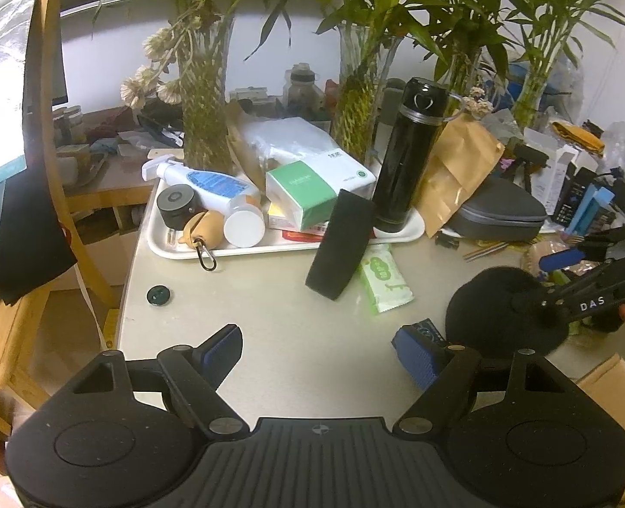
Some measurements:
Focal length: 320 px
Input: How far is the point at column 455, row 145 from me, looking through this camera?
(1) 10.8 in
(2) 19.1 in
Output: (2)
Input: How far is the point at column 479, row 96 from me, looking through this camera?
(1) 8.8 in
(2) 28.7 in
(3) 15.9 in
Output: (3)
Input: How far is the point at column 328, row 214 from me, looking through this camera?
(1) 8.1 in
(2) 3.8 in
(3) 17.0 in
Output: (3)
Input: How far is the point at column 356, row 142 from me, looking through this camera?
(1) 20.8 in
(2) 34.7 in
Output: (1)
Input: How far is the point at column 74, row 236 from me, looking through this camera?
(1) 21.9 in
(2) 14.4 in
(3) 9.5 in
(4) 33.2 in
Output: (1)
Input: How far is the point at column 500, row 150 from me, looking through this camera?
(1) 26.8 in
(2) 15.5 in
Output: (2)
